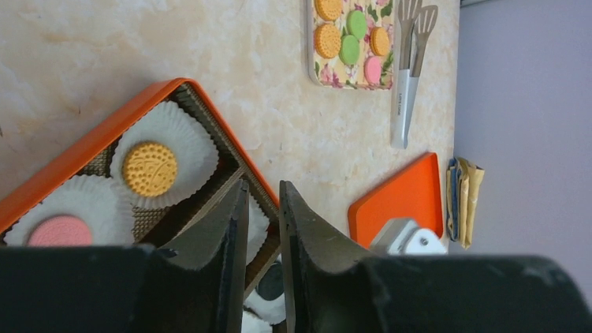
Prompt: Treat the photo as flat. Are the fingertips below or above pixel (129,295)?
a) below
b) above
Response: b

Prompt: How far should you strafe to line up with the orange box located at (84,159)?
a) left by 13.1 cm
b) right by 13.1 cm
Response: a

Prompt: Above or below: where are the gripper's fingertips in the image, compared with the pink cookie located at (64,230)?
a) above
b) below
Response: a

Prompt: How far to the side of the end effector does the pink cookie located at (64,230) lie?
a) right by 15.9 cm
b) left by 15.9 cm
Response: b

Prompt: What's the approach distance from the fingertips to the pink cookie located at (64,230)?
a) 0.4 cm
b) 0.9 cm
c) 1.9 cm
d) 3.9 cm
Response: d

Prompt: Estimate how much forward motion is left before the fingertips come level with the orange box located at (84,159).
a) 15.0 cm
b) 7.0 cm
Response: b

